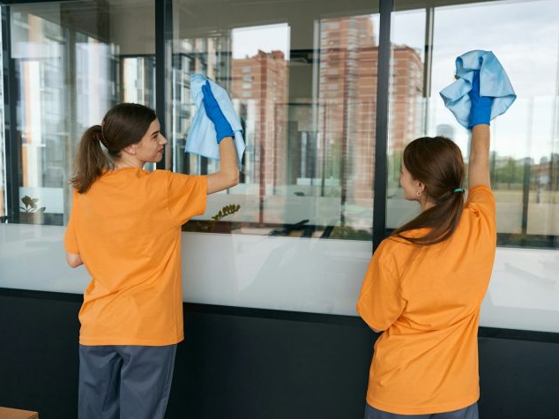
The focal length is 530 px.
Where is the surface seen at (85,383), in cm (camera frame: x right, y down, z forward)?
(-59, 53, 165)

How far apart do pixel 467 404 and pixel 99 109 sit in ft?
13.6

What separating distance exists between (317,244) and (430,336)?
2.44 ft

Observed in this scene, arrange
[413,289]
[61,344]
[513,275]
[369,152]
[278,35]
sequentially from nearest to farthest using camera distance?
[413,289], [513,275], [61,344], [369,152], [278,35]

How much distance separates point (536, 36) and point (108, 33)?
397cm

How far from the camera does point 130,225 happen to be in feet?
5.03

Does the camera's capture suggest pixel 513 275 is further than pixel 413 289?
Yes

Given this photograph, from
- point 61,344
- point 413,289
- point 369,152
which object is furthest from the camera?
point 369,152

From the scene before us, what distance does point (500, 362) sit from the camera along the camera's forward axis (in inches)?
68.0

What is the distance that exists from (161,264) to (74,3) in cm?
332

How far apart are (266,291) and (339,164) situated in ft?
13.6

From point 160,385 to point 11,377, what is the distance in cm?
105

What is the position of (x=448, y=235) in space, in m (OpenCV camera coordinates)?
(0.38, 0.06, 1.19)

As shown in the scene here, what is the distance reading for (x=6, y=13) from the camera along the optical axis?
2802 millimetres

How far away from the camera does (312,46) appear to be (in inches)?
244

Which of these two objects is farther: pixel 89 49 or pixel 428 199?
pixel 89 49

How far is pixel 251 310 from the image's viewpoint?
1.98m

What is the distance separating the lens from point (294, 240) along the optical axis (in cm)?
198

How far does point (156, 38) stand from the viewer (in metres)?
2.07

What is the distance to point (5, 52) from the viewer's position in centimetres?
269

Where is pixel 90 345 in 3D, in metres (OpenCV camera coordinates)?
(-0.56, 0.41, 1.61)

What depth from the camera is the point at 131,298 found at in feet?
5.16

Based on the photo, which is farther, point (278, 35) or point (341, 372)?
point (278, 35)
